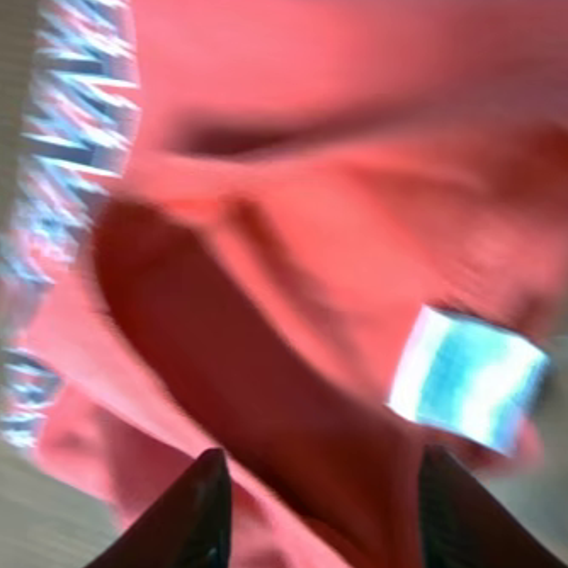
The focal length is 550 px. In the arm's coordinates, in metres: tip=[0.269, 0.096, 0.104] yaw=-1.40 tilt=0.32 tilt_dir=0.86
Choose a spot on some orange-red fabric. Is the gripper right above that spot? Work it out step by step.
Orange-red fabric: at (407, 136)
Where the gripper would land: (384, 334)
Offset right in the picture: about 0.007 m
Offset up in the picture: about 0.068 m
Picture right, in the arm's axes = (cos(yaw), sin(yaw)) = (cos(-1.40), sin(-1.40)) = (0.170, -0.985)
Picture up, in the arm's axes = (-sin(yaw), cos(yaw)) = (0.985, 0.170)
Move = offset right * picture right + offset up * picture up = 0.007 * (0.170, -0.985) + 0.068 * (0.985, 0.170) = (0.068, 0.005) m
New position = tip + move = (0.269, 0.096) + (0.068, 0.005) = (0.337, 0.101) m
Distance to move = sqrt(0.068^2 + 0.005^2) = 0.068 m
Lined up (within 0.02 m)? 0.068 >= 0.02, so no
